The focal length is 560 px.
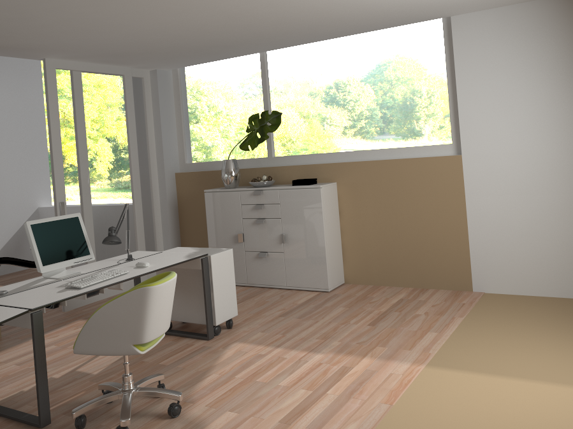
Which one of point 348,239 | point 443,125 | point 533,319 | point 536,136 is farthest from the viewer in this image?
point 348,239

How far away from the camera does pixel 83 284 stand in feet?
12.2

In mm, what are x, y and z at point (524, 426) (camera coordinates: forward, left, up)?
(2983, -1199, -1060)

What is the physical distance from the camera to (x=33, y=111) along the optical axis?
8.57 meters

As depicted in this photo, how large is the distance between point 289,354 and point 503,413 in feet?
5.14

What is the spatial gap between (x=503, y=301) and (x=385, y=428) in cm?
250

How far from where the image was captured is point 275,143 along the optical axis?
6485 millimetres

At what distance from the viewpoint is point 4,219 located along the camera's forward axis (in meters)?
8.23

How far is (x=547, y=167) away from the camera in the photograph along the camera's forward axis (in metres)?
4.96

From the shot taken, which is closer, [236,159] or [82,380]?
[82,380]

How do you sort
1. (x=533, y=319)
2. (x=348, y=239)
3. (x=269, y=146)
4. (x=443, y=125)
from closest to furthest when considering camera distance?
(x=533, y=319) → (x=443, y=125) → (x=348, y=239) → (x=269, y=146)

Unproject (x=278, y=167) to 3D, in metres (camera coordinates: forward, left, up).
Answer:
(6.37, 0.09, 0.53)

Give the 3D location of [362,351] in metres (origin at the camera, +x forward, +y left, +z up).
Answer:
(4.17, -0.54, -0.97)

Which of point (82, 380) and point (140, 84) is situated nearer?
point (82, 380)

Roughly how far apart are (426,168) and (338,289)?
5.04ft

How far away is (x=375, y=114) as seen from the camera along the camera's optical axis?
5.81 metres

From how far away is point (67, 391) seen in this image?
152 inches

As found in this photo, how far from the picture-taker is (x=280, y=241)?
6.05 m

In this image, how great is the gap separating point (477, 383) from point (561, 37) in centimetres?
307

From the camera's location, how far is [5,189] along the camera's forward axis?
8222 millimetres

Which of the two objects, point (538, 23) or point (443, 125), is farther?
point (443, 125)

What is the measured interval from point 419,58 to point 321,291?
2575 millimetres

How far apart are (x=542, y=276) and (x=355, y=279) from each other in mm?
1824
